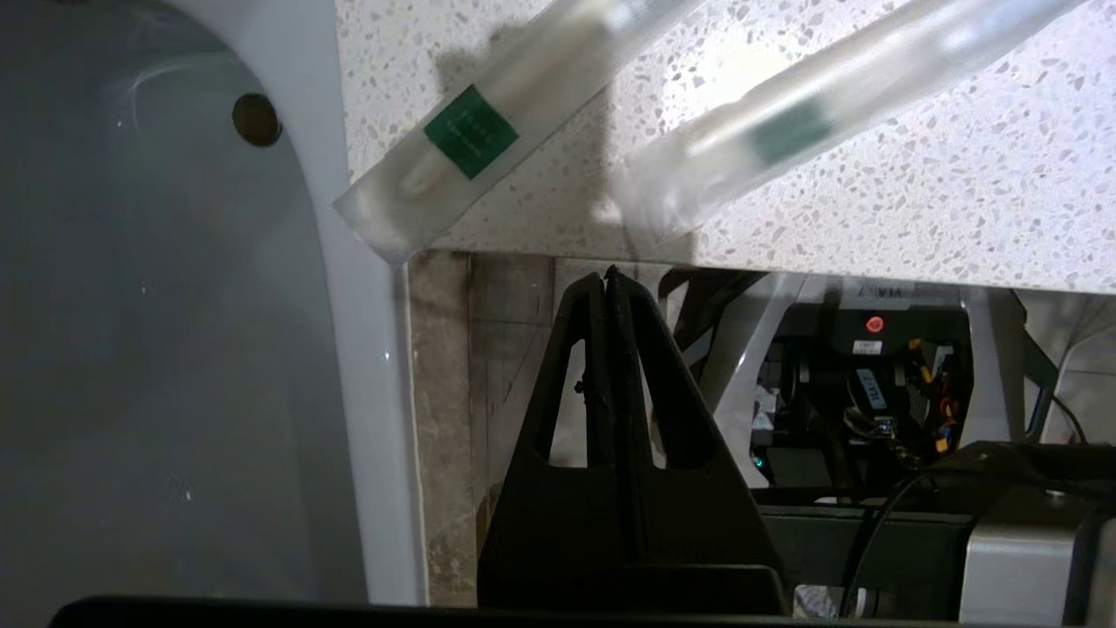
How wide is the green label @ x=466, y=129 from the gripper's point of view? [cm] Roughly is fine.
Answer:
3
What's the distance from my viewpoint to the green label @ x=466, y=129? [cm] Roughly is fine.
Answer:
23
